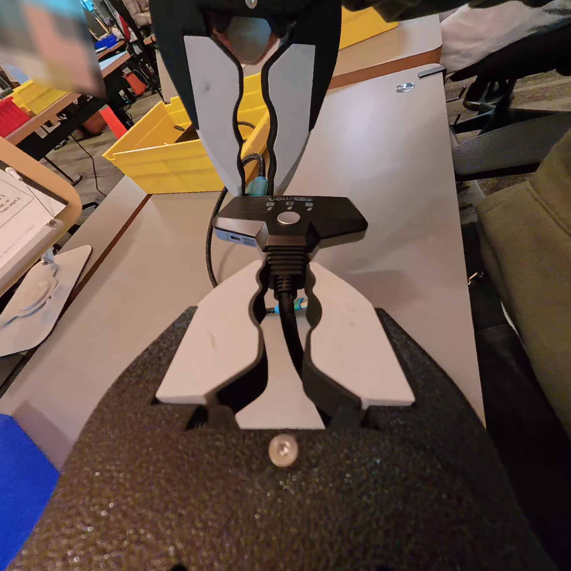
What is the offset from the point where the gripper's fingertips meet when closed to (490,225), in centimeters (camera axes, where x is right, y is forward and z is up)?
(21.4, 10.6, 5.2)

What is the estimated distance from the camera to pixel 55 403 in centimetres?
31.2

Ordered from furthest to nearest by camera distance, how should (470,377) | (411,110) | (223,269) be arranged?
(411,110), (223,269), (470,377)

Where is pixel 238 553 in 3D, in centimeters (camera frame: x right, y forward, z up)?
(-0.7, 3.7, -4.2)

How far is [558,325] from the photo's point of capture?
16.9 cm

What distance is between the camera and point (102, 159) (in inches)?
121.51

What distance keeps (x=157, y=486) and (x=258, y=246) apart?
11.8cm

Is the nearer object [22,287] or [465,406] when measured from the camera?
[465,406]

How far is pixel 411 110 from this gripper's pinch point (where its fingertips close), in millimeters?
458

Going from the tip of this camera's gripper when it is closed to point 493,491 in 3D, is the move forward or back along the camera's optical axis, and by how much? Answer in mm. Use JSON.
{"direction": "back", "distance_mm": 96}

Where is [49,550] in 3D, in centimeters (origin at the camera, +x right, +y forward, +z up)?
(-3.9, 4.0, -4.4)

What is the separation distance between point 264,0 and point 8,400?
21.11 inches

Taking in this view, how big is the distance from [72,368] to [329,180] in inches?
18.46

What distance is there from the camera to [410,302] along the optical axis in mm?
243

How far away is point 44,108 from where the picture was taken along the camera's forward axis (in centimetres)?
135.0

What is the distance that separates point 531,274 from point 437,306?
0.233 feet

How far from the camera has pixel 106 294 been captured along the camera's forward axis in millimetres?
405

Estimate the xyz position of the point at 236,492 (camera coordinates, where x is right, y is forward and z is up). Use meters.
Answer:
(-0.009, 0.043, -0.037)

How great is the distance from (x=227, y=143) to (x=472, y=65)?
120.7 centimetres

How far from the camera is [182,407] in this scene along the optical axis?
0.199ft

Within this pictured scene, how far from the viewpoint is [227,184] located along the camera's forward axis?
0.18 m

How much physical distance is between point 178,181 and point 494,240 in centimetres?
51.0

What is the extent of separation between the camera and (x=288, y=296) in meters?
0.12

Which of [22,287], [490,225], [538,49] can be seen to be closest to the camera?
[490,225]

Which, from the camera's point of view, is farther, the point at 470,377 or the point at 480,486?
the point at 470,377

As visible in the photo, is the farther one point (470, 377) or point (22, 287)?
point (22, 287)

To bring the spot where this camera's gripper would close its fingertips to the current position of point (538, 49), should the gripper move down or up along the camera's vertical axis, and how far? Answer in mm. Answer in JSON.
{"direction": "up", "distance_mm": 747}
